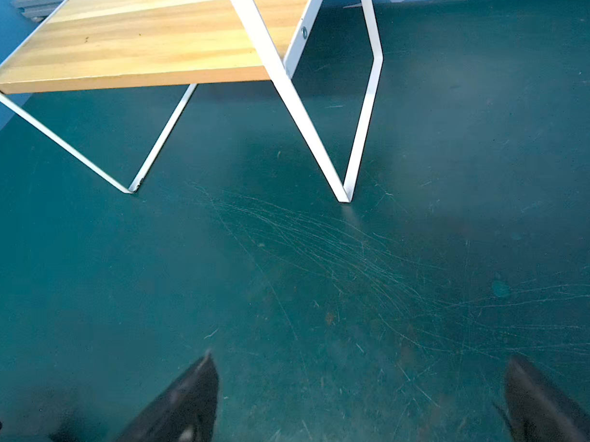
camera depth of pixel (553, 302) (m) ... 0.219
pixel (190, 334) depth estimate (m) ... 0.330
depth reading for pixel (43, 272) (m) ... 0.443
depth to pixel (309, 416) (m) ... 0.258
